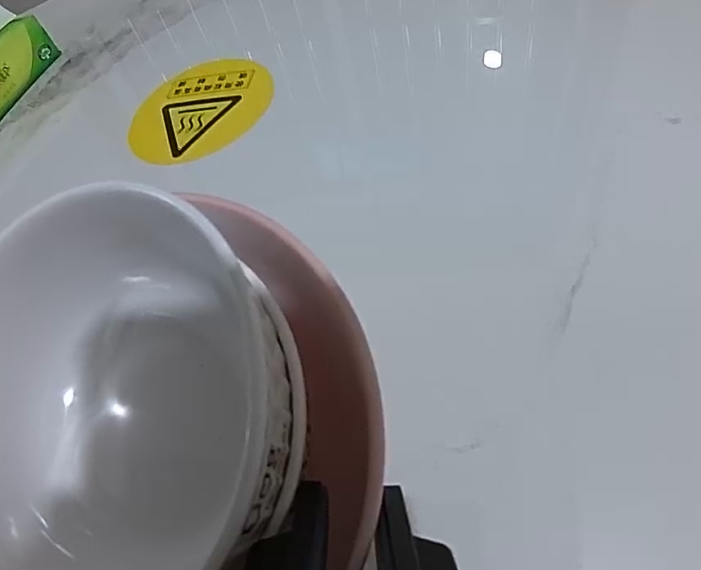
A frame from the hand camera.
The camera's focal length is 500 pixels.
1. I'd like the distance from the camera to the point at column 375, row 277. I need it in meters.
0.217 meters.
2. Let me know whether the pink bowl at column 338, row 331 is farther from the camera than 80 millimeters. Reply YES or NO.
YES.
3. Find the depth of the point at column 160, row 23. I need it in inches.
14.6 inches.
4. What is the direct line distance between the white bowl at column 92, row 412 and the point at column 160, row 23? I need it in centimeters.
36.5 centimeters.
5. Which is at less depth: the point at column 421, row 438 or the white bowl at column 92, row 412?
The white bowl at column 92, row 412.
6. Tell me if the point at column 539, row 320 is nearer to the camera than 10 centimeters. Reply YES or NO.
NO.
